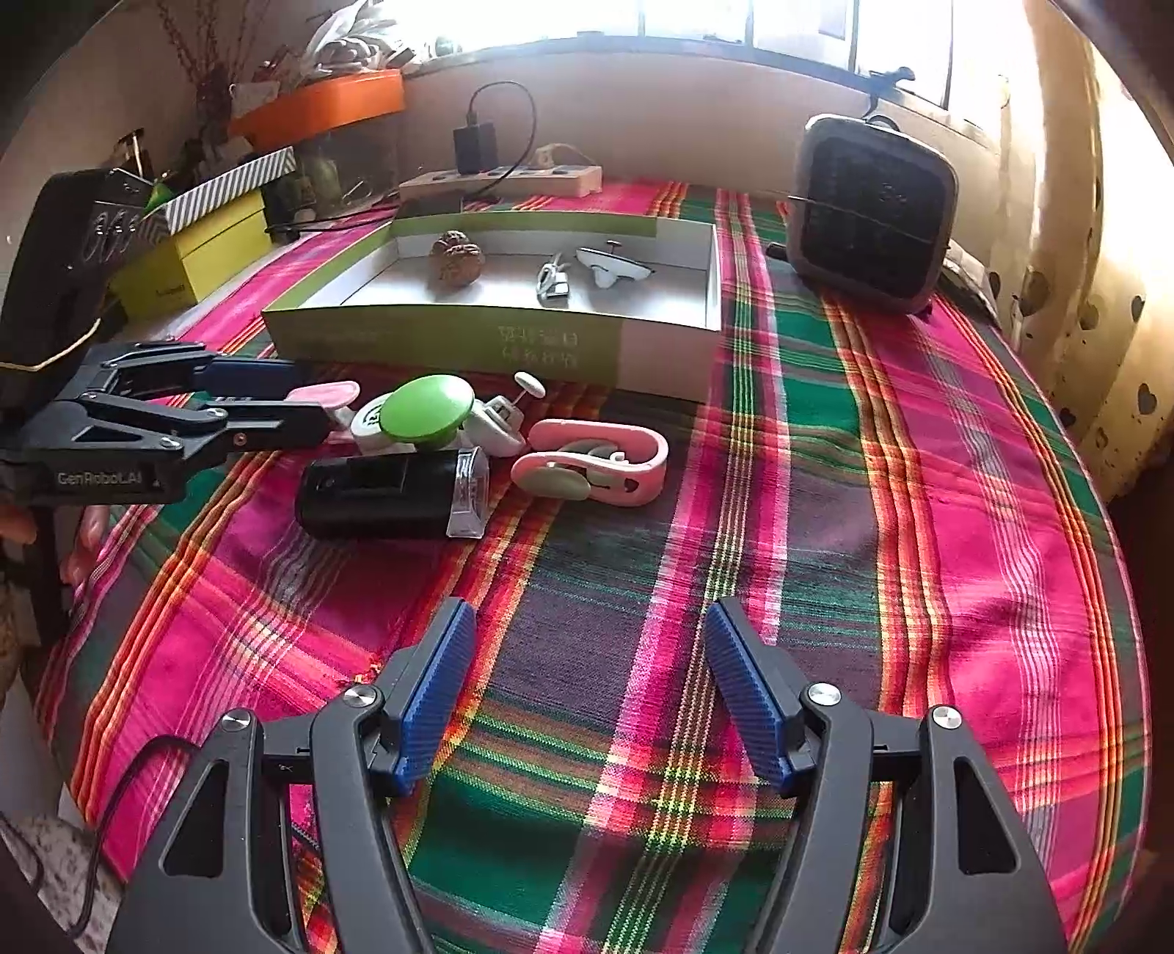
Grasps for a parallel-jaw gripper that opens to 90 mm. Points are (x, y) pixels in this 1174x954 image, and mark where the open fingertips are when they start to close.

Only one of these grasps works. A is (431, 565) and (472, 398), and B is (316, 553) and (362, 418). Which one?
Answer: A

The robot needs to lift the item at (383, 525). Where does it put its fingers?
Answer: [[523, 528], [542, 394]]

